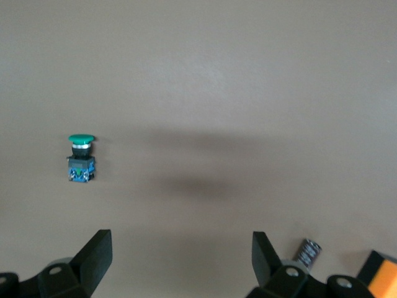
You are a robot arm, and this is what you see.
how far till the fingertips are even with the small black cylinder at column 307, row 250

10 inches

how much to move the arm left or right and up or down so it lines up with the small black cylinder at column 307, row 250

8 inches to the right and 6 inches down

